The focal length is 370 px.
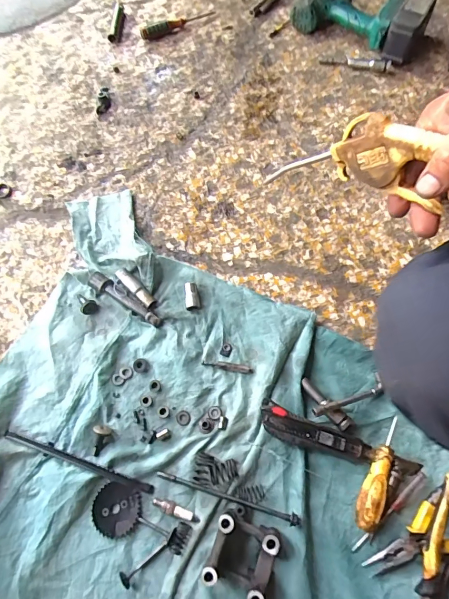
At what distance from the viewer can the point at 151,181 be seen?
0.641 meters

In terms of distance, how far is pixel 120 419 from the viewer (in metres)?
0.514

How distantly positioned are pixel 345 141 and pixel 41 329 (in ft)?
1.594

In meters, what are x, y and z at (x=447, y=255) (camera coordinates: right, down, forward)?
(0.171, -0.034, 0.281)

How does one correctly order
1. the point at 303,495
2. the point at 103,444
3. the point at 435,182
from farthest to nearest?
1. the point at 103,444
2. the point at 303,495
3. the point at 435,182

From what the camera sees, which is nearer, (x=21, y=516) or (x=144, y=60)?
(x=21, y=516)

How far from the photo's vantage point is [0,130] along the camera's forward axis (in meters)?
0.703

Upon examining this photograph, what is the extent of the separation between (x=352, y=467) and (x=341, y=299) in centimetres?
22.6

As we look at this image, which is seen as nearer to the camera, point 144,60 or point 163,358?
point 163,358

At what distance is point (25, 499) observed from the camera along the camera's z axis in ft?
1.606

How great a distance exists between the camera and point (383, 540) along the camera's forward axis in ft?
1.462

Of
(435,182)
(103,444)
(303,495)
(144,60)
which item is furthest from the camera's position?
(144,60)

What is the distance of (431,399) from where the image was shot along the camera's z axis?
0.809 feet

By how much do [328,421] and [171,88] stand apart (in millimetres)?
662

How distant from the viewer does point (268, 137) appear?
0.664 metres

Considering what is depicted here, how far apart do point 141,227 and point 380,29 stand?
567mm

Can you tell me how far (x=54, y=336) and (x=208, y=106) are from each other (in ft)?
1.629

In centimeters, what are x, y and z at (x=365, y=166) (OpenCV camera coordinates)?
(11.3, -10.7, 29.3)

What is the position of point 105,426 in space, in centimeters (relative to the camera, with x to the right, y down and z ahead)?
(-15.9, 16.9, 50.1)

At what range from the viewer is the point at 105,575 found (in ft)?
1.503

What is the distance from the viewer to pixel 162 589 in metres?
0.447

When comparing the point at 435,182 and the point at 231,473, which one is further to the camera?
the point at 231,473

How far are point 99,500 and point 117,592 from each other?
10.1cm
